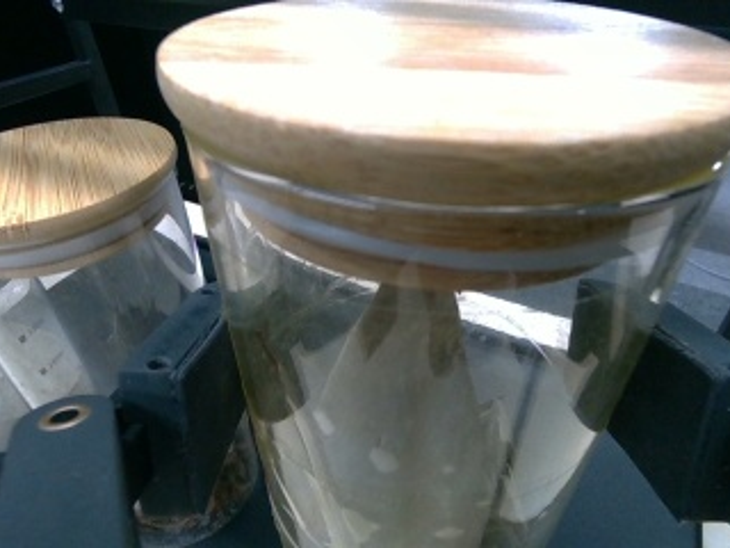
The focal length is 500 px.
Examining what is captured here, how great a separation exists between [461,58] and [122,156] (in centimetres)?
11.0

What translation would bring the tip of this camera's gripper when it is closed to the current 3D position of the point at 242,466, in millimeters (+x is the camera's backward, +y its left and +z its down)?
(-97, 62, 73)

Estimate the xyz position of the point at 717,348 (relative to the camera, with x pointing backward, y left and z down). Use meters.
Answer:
(-0.069, -0.050, 0.010)

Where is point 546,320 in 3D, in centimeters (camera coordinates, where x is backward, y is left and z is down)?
(-4.8, -1.8, 0.5)

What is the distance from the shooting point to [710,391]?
0.064m

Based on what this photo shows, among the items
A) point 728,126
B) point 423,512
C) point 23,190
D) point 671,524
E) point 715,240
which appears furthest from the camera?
point 715,240

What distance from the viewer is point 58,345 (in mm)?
132

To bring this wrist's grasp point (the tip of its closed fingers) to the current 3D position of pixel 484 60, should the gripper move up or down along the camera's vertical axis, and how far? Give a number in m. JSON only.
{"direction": "up", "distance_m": 0.031}

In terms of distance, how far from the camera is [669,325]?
74 mm

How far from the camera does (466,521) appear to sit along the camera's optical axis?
0.066 meters

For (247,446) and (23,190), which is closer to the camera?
(23,190)

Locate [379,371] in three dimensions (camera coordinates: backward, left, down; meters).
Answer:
(-0.050, -0.002, 0.010)

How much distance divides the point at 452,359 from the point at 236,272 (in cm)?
2.5

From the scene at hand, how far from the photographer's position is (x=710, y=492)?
2.70 inches

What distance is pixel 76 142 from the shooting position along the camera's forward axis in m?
0.140

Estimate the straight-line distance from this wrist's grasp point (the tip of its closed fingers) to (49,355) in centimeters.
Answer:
9.8

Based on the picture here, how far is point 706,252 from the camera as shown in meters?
1.502

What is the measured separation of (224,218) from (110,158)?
0.100 meters

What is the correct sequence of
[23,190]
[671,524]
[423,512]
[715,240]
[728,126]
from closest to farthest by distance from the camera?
[728,126] → [423,512] → [23,190] → [671,524] → [715,240]

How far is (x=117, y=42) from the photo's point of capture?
328 millimetres

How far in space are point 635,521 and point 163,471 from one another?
214 millimetres

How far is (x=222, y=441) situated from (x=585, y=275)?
0.196ft

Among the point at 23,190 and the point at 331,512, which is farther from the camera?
the point at 23,190

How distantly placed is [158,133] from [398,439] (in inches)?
4.82

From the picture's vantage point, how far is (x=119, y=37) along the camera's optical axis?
1.084 ft

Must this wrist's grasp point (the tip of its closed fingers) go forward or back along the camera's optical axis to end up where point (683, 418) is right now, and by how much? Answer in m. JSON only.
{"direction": "back", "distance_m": 0.043}

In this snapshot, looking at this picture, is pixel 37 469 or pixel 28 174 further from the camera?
pixel 28 174
